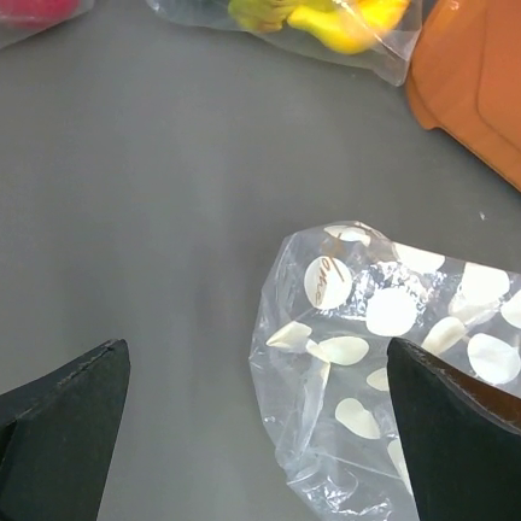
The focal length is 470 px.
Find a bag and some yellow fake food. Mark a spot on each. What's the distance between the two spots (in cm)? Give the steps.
Bag: pixel (345, 290), depth ≈ 24.7 cm
Yellow fake food: pixel (347, 27), depth ≈ 33.9 cm
Difference in the image plane ≈ 19.2 cm
Depth difference = 33.9 − 24.7 = 9.2 cm
Total distance = √(difference in the image plane² + depth difference²) = √(19.2² + 9.2²) = 21.3 cm
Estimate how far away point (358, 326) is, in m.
0.249
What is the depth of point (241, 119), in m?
0.368
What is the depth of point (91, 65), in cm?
35.5
